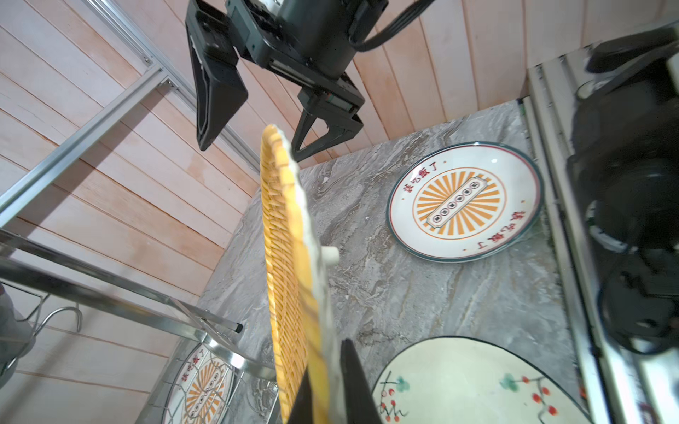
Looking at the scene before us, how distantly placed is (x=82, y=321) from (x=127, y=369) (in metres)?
0.14

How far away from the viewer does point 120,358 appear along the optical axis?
514mm

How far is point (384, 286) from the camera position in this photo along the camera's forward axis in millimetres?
349

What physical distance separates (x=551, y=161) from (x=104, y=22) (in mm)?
914

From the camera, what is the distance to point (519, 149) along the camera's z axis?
0.35 meters

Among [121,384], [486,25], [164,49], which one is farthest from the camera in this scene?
[164,49]

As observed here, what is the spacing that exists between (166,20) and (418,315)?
75.9cm

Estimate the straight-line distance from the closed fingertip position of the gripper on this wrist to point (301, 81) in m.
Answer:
0.15

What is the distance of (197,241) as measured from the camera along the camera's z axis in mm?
663

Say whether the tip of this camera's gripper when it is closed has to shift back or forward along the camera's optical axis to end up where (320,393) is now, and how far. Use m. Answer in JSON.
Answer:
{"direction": "back", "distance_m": 0.028}

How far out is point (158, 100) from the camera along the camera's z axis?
621mm

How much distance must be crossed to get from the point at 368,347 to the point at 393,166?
318 mm

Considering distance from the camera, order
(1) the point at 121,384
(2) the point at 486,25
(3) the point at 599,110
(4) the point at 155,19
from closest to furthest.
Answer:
(3) the point at 599,110
(2) the point at 486,25
(1) the point at 121,384
(4) the point at 155,19

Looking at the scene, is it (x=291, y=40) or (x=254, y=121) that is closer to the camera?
(x=291, y=40)

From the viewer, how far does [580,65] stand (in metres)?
0.37

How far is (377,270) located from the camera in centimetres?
37.1

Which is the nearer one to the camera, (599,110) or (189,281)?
(599,110)

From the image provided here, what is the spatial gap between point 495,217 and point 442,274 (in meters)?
0.10

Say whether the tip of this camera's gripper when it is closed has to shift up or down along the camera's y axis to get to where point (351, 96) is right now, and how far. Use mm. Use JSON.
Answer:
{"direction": "up", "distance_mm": 142}

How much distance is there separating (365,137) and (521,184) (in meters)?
0.40

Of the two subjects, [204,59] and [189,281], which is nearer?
[204,59]

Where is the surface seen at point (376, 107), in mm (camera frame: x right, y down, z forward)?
(105, -247, 563)

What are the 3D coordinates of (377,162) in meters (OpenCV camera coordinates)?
(0.098, -0.116, 0.521)

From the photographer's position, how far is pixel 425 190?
1.299 ft

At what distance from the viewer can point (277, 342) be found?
0.19 m

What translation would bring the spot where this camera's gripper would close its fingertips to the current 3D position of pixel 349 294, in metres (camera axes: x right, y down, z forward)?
(0.027, 0.061, 0.280)

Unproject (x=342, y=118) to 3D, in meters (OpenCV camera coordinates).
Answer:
(0.008, -0.079, 0.200)
